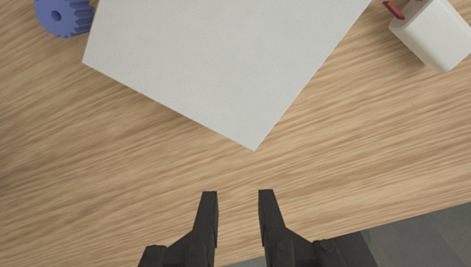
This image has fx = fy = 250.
Query: In the wrist view, how should the gripper be shifted to sit in line with the box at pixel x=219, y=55?
A. left: 9 millimetres; up: 61 millimetres
B. left: 9 millimetres; down: 61 millimetres
Result: A
Query: Tell me if the tool tip is pointed at the gear with no more than 50 millimetres of miss.
A. No
B. Yes
Result: A
Query: How far is the plug laterally from where the fingertips are?
A. left: 118 millimetres
B. right: 118 millimetres
Result: B
Query: Is the gripper lined up with the spot at pixel x=183, y=163 to within 30 millimetres?
A. Yes
B. No
Result: B
Query: How far to the left or right of where the gripper is pointing is the spot at pixel x=463, y=11?
A. right: 147 millimetres
B. left: 147 millimetres
Result: A
